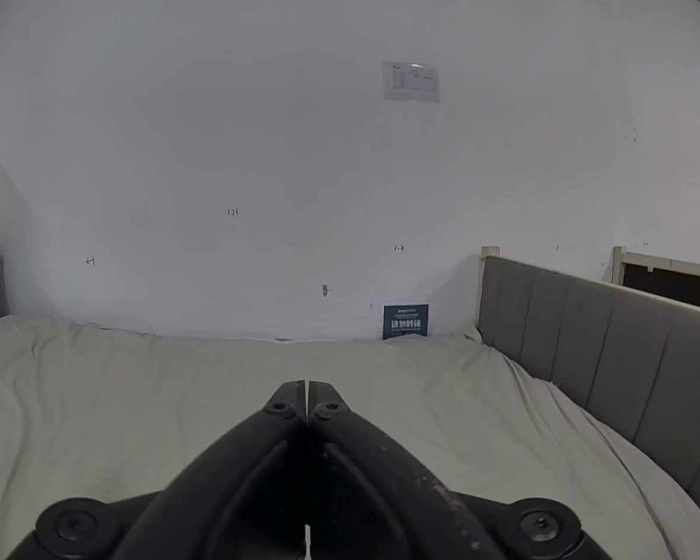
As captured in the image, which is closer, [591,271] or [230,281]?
[230,281]

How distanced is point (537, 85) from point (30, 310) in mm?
2544

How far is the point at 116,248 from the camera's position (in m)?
1.096

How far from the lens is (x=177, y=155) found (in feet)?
3.489

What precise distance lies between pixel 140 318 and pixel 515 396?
1296mm

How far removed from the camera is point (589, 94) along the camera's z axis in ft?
3.884

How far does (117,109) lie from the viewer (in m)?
0.992

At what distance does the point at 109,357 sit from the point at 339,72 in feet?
4.126

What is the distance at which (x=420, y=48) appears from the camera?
1084 mm

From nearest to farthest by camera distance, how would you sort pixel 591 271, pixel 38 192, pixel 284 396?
pixel 284 396 < pixel 38 192 < pixel 591 271

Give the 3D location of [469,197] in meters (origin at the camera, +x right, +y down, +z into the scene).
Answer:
(0.465, -0.305, 1.213)

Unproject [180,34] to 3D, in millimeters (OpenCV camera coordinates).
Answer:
(-658, -962, 961)

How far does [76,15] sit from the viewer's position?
0.848 m

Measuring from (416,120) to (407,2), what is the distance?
53.8cm

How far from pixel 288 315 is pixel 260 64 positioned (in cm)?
94.9

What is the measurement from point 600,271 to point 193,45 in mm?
2053

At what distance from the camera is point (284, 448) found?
7.8 centimetres

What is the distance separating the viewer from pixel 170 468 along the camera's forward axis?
0.475 metres

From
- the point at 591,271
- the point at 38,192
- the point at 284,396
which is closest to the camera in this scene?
the point at 284,396

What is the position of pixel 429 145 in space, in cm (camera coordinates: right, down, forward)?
(30.4, -49.1, 116.1)

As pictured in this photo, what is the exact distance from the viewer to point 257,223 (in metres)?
1.143

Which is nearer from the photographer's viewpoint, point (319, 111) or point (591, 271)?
point (319, 111)

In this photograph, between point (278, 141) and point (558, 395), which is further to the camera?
point (278, 141)
